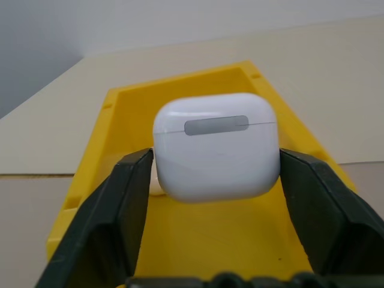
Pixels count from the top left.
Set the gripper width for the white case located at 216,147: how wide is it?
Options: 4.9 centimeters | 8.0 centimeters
4.9 centimeters

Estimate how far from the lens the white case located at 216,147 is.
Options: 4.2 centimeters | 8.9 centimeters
8.9 centimeters

